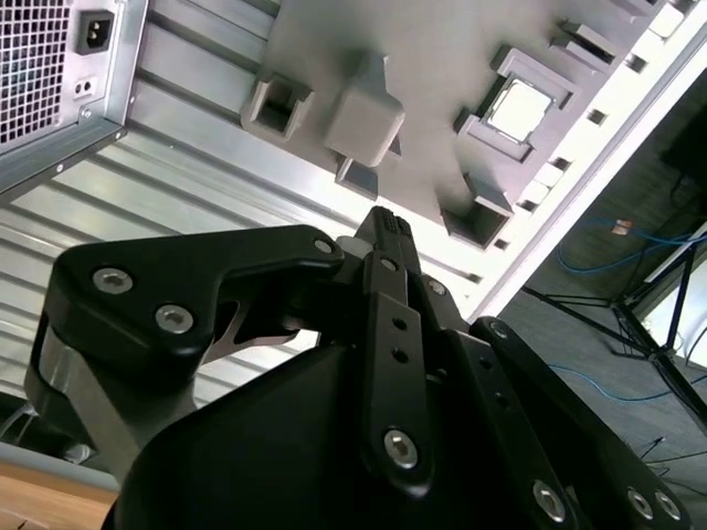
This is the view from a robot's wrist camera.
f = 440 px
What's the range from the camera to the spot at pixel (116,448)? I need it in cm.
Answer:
6.8cm
